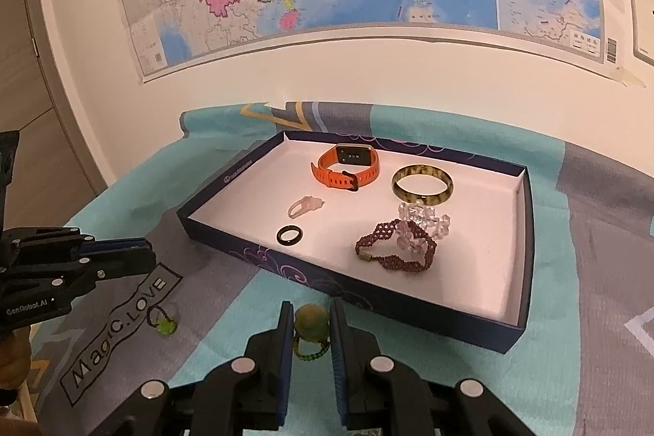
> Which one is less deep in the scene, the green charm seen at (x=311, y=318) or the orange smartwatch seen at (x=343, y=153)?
the green charm
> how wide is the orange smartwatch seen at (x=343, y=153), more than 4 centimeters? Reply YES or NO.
YES
